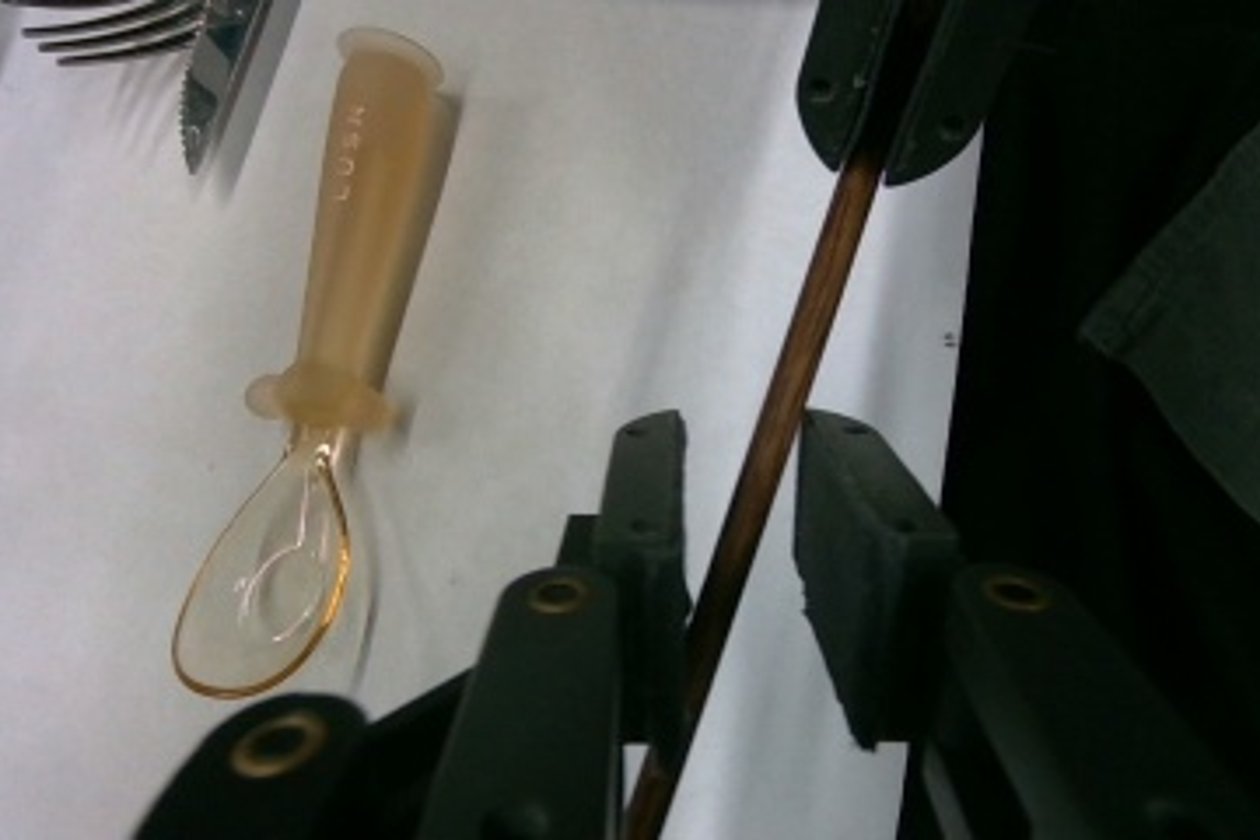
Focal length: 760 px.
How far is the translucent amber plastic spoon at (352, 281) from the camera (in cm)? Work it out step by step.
Actual span ≈ 13.3 cm
Endpoints: (237, 695), (418, 48)
Span in the image = sqrt((418 - 237)^2 + (695 - 48)^2) = 672 px
Depth = focal length * actual span / span in the image = 760 * 13.3 / 672 = 15.0 cm
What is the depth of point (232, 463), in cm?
15.3
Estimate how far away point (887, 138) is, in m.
0.10
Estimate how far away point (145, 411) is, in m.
0.16
